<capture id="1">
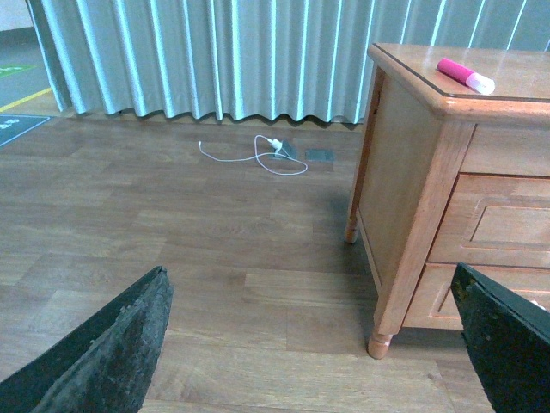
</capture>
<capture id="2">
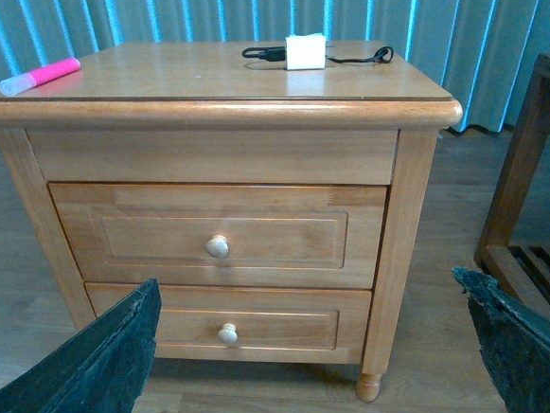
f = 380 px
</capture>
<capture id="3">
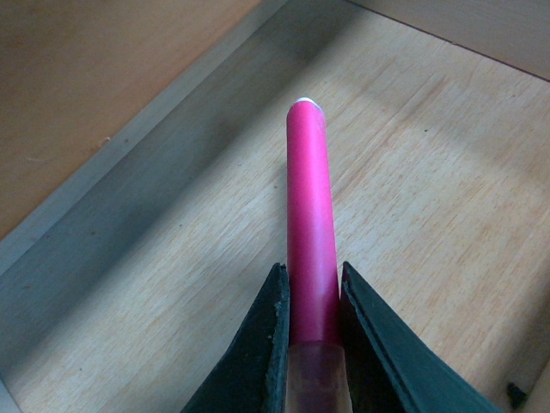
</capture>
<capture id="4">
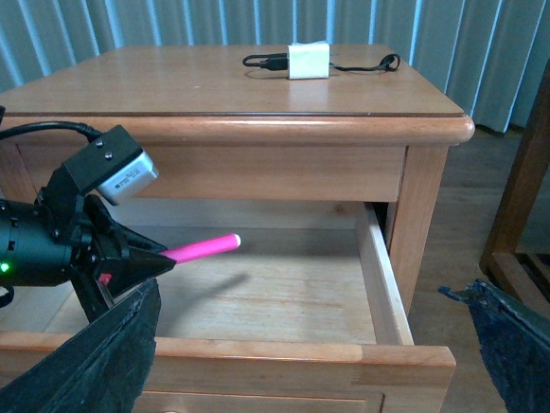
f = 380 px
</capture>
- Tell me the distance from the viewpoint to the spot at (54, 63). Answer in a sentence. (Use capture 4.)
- The spot at (54, 63) is at a depth of 145.4 centimeters.
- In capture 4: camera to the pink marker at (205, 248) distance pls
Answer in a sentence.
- The estimated depth of the pink marker at (205, 248) from the camera is 35.0 centimeters.
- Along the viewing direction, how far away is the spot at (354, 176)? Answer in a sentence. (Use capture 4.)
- Relative to the camera, the spot at (354, 176) sits at a depth of 36.1 centimeters.
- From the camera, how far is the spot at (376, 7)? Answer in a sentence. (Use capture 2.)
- The spot at (376, 7) has a depth from the camera of 141.0 centimeters.
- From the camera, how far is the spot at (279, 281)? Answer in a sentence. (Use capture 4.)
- The estimated depth of the spot at (279, 281) from the camera is 43.4 centimeters.
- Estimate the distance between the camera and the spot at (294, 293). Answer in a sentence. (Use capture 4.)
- The distance between the camera and the spot at (294, 293) comes out to 41.9 centimeters.
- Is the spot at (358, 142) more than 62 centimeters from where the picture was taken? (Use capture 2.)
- no
